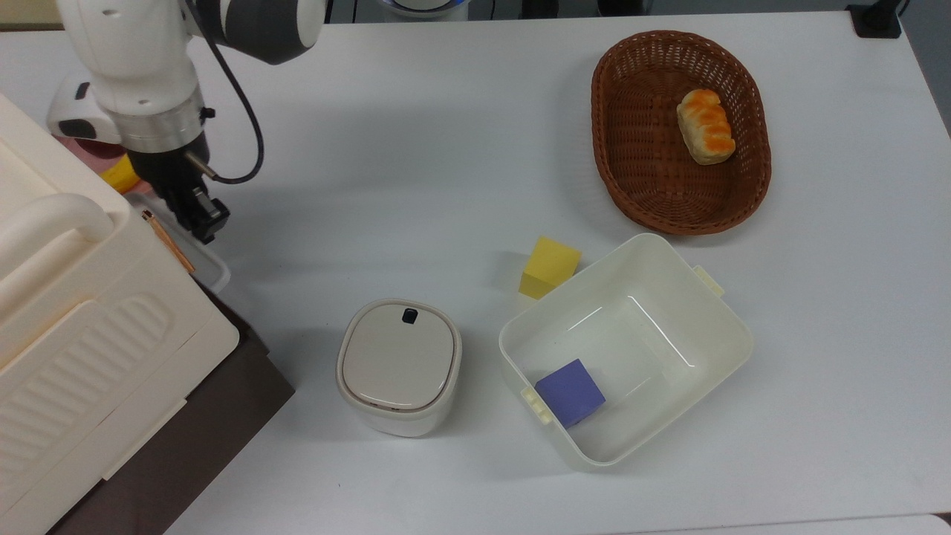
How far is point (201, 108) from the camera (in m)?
0.607
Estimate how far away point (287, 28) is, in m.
0.558
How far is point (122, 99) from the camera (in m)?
0.548
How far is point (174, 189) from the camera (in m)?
0.677
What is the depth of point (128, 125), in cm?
56.9
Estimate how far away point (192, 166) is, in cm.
64.3
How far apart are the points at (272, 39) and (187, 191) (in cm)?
19.5
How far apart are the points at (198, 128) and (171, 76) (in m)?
0.069
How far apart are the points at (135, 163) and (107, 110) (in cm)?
7.8
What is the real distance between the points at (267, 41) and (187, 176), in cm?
16.9
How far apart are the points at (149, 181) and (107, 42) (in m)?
0.174
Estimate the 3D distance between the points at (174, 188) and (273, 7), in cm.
23.5
